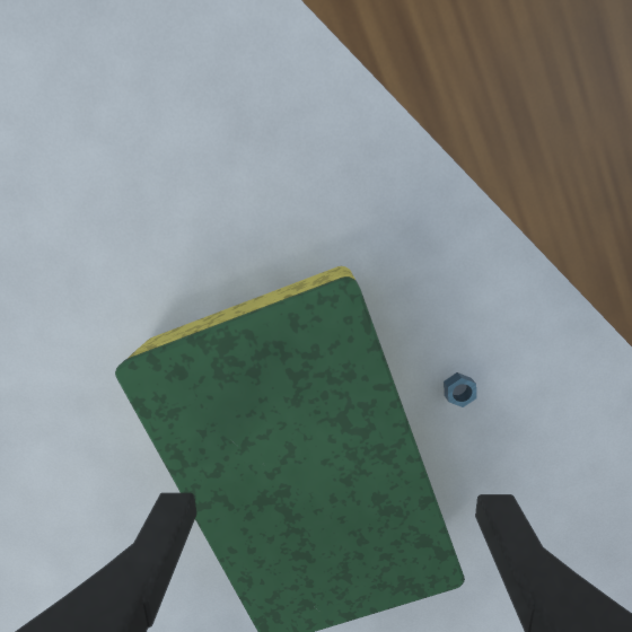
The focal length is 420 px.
I need to know: is the nut near (465,395) over 10 cm from the camera?
Yes.

Give me the range from the camera to pixel (349,360). Answer in cm.
The distance between the camera and pixel (349,360) comes out to 11.7 cm.

What's the depth of the sponge near (296,455) in this frame? Answer in cm.
The sponge near (296,455) lies at roughly 12.5 cm from the camera.

Next, the distance between the nut near (465,395) and the sponge near (296,455). Answer in cm.
The distance of the nut near (465,395) from the sponge near (296,455) is about 6.3 cm.

Pixel (472,297) is how far from the camera? Answer in cm.
The z-distance from the camera to pixel (472,297) is 13.9 cm.

